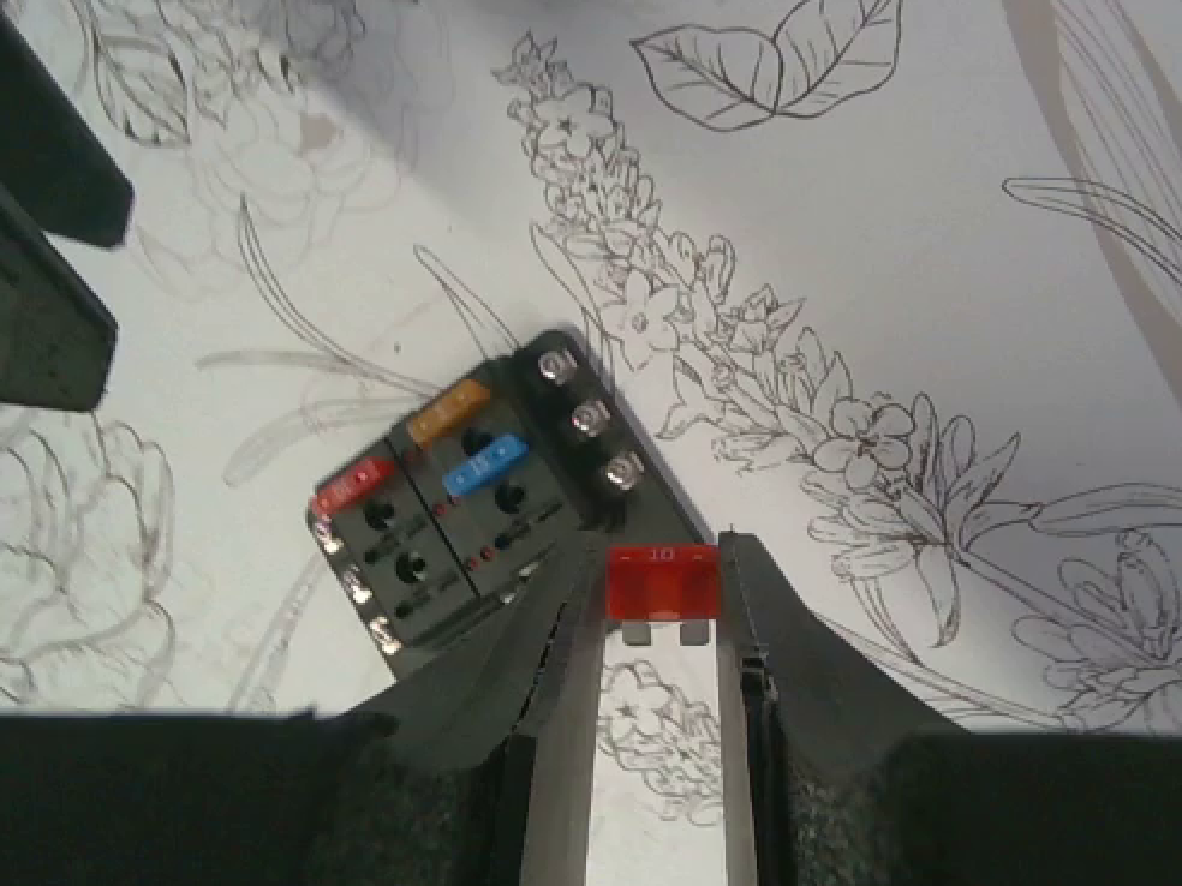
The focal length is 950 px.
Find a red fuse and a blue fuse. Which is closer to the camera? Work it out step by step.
Red fuse: at (654, 582), depth ≈ 15.1 cm
Blue fuse: at (505, 450), depth ≈ 20.8 cm
Compare the depths: 15.1 < 20.8
Closer to the camera: red fuse
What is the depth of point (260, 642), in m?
0.254
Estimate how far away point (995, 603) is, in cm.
21.1
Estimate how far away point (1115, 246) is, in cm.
20.8
